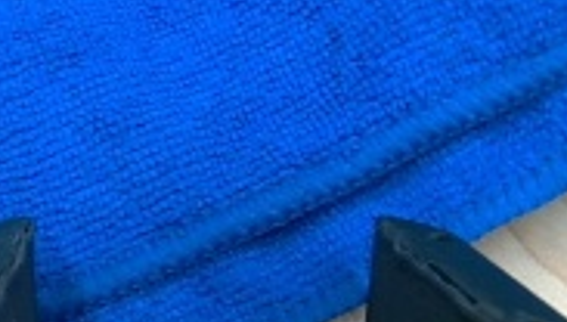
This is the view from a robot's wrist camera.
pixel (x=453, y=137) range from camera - 13 cm
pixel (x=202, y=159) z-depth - 12 cm
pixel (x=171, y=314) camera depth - 11 cm
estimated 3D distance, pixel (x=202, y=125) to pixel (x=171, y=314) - 3 cm
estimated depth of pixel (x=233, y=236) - 11 cm
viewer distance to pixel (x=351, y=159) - 12 cm
